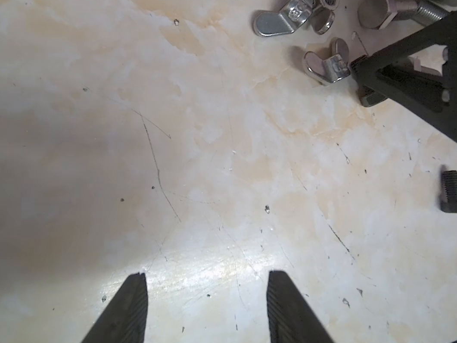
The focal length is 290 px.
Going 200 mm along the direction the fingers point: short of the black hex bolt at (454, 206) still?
no
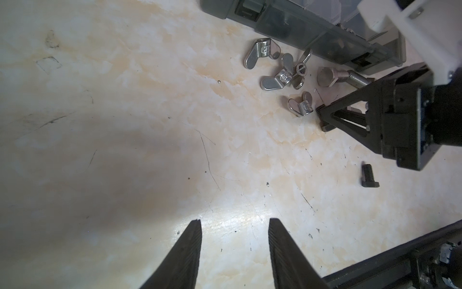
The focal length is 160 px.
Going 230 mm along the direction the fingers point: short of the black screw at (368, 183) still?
no
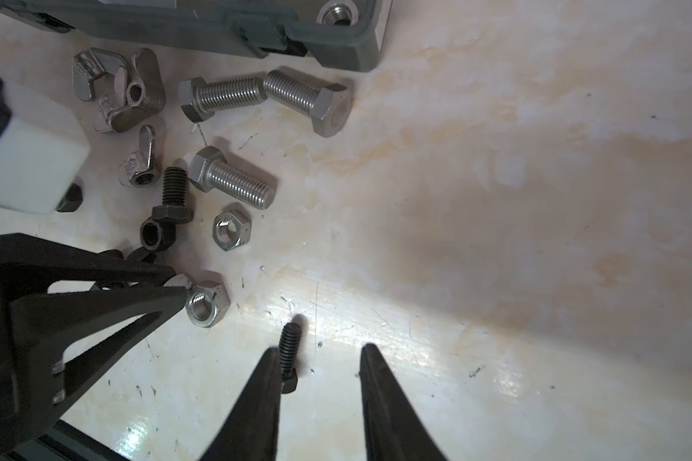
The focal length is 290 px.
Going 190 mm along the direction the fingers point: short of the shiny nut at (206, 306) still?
no
